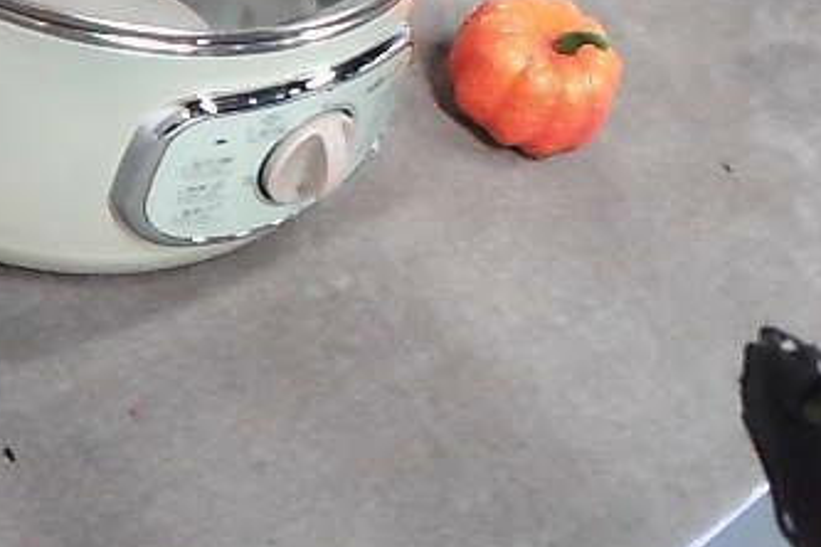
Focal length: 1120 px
- Camera-to-pumpkin range? Round it.
- Around 0.51 metres
- What does the pumpkin measure across? Round it.
- Around 0.08 metres
- The pot located at (x=11, y=72) from the pumpkin located at (x=533, y=72), distance? Round it.
- Around 0.26 metres
